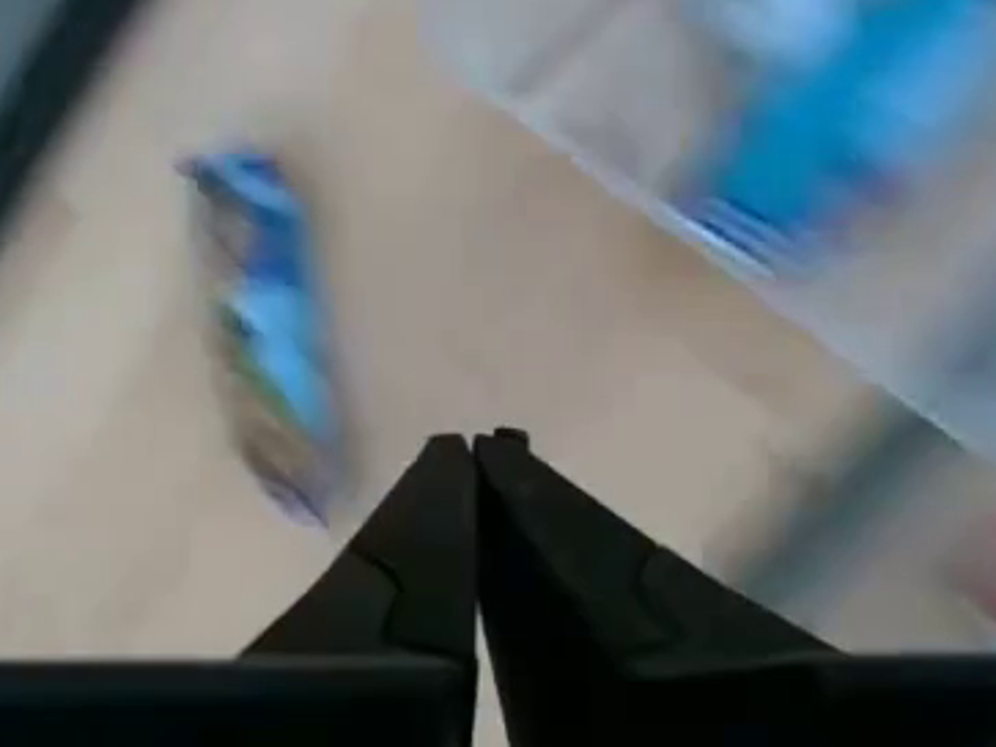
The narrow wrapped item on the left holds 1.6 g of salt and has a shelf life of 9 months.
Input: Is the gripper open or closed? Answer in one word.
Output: Closed
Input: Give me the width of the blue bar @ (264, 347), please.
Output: ~39 millimeters
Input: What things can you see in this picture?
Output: There is a black gripper, a narrow wrapped item with blue on it, and a pale or see-through container with something bright blue in it, all over a beige surface.
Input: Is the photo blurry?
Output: Yes, most of the scene is blurred.
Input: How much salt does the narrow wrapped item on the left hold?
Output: The narrow wrapped item on the left holds 1.6 g of salt.
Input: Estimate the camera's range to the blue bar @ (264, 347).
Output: ~311 millimeters
